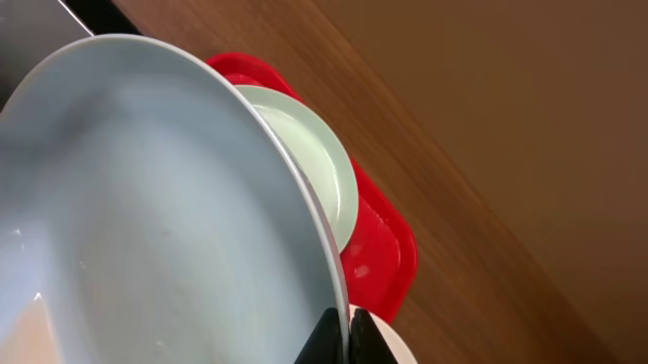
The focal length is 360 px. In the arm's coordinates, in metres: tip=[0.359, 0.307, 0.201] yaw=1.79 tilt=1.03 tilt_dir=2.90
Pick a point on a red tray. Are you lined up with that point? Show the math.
Red tray: at (379, 254)
Where the gripper would land if lowered straight down: (296, 330)
Offset right in the picture ≈ 0.194 m
Offset up in the picture ≈ 0.099 m
Picture right, in the arm's axes = (cos(yaw), sin(yaw)) = (cos(1.79), sin(1.79)) = (-0.217, 0.976)
Picture up, in the arm's axes = (-sin(yaw), cos(yaw)) = (-0.976, -0.217)
Move = offset right × picture right + offset up × picture up = 0.194 × (-0.217, 0.976) + 0.099 × (-0.976, -0.217) = (-0.139, 0.168) m
Goal = tip + move = (0.359, 0.307) + (-0.139, 0.168) = (0.220, 0.475) m
Length of the move = √((-0.139)² + 0.168²) = 0.218 m
Lined up (within 0.02 m)? 0.218 ≥ 0.02, so no
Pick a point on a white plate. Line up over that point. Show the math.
White plate: at (307, 135)
Where the gripper would land if lowered straight down: (296, 330)
Offset right in the picture ≈ 0.087 m
Offset up in the picture ≈ 0.203 m
Picture right, in the arm's axes = (cos(yaw), sin(yaw)) = (cos(1.79), sin(1.79)) = (-0.217, 0.976)
Picture up, in the arm's axes = (-sin(yaw), cos(yaw)) = (-0.976, -0.217)
Move = offset right × picture right + offset up × picture up = 0.087 × (-0.217, 0.976) + 0.203 × (-0.976, -0.217) = (-0.217, 0.041) m
Goal = tip + move = (0.359, 0.307) + (-0.217, 0.041) = (0.142, 0.348) m
Length of the move = √((-0.217)² + 0.041²) = 0.221 m
Lined up to begin with (within 0.02 m)? 0.221 ≥ 0.02, so no
